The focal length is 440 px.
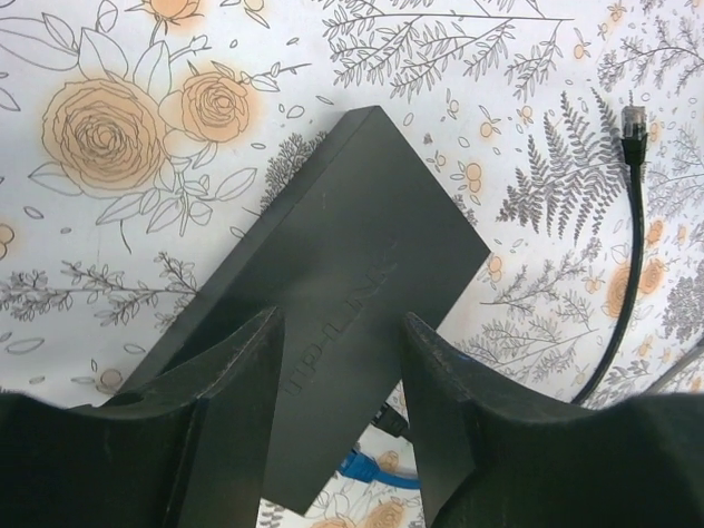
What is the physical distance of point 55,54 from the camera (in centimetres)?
14.1

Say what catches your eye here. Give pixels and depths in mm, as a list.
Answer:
- free plug [633, 118]: 292 mm

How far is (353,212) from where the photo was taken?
181mm

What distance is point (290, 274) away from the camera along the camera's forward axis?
172 mm

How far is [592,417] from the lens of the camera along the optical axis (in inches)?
1.60

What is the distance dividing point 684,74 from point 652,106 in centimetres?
4.4

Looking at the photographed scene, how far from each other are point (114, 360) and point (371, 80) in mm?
163

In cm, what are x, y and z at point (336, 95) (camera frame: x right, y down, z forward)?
(-0.7, -7.5, 19.4)

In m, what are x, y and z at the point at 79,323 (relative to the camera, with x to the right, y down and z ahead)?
(-0.102, 0.022, 0.160)

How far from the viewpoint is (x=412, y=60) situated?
210 millimetres

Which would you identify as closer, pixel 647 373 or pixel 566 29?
pixel 566 29

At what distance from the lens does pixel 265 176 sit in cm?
18.5

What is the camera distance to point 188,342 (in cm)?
15.8

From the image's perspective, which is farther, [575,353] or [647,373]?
[647,373]

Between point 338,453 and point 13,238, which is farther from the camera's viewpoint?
point 338,453

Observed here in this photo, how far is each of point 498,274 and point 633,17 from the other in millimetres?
192

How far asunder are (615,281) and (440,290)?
0.204 meters

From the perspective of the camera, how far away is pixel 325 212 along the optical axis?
6.86 inches
